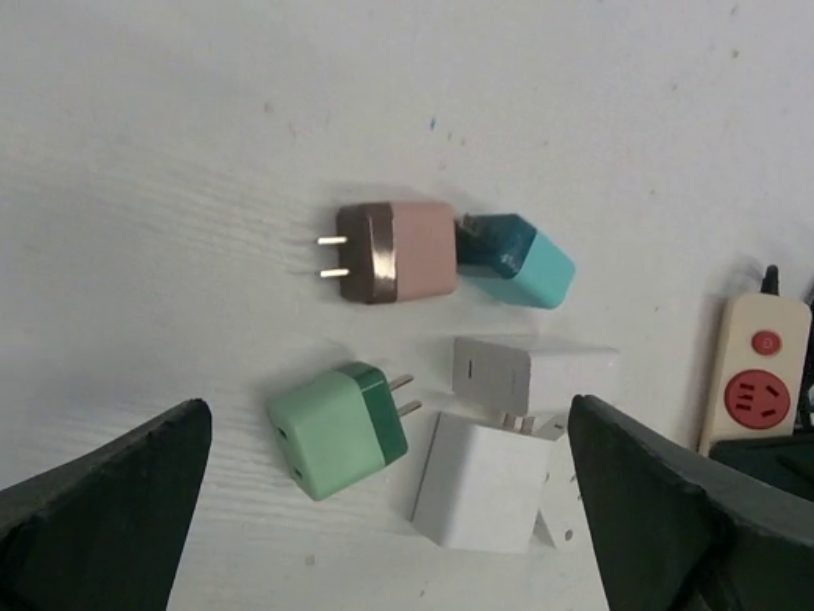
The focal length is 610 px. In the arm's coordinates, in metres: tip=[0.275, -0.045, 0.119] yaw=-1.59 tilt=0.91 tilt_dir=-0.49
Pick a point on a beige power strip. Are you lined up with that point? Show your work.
Beige power strip: at (764, 328)
Spot straight below the gripper: (257, 348)
Offset right in the picture: about 0.317 m
Offset up in the picture: about -0.004 m
Picture right, in the arm's axes = (cos(yaw), sin(yaw)) = (cos(-1.59), sin(-1.59)) = (-0.019, -1.000)
Picture up, in the arm's axes = (-sin(yaw), cos(yaw)) = (1.000, -0.019)
Move = offset right * picture right + offset up * picture up = 0.317 * (-0.019, -1.000) + (-0.004) * (1.000, -0.019) = (-0.010, -0.317) m
Goal = tip + move = (0.275, -0.045) + (-0.010, -0.317) = (0.265, -0.362) m
Distance to move = sqrt((-0.010)^2 + (-0.317)^2) = 0.317 m
Lined up (within 0.02 m)? 0.317 >= 0.02, so no
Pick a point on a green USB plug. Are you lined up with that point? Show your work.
Green USB plug: at (340, 431)
Spot straight below the gripper: (257, 348)
Offset right in the picture: about 0.026 m
Offset up in the picture: about -0.032 m
Picture right, in the arm's axes = (cos(yaw), sin(yaw)) = (cos(-1.59), sin(-1.59)) = (-0.019, -1.000)
Picture up, in the arm's axes = (-sin(yaw), cos(yaw)) = (1.000, -0.019)
Move = offset right * picture right + offset up * picture up = 0.026 * (-0.019, -1.000) + (-0.032) * (1.000, -0.019) = (-0.032, -0.025) m
Goal = tip + move = (0.275, -0.045) + (-0.032, -0.025) = (0.243, -0.070) m
Distance to move = sqrt((-0.032)^2 + (-0.025)^2) = 0.041 m
Lined up (within 0.02 m)? 0.041 >= 0.02, so no
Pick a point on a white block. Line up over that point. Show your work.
White block: at (482, 484)
Spot straight below the gripper: (257, 348)
Offset right in the picture: about 0.092 m
Offset up in the picture: about -0.063 m
Picture right, in the arm's axes = (cos(yaw), sin(yaw)) = (cos(-1.59), sin(-1.59)) = (-0.019, -1.000)
Picture up, in the arm's axes = (-sin(yaw), cos(yaw)) = (1.000, -0.019)
Move = offset right * picture right + offset up * picture up = 0.092 * (-0.019, -1.000) + (-0.063) * (1.000, -0.019) = (-0.065, -0.091) m
Goal = tip + move = (0.275, -0.045) + (-0.065, -0.091) = (0.210, -0.136) m
Distance to move = sqrt((-0.065)^2 + (-0.091)^2) = 0.112 m
Lined up already (within 0.02 m)? 0.112 >= 0.02, so no
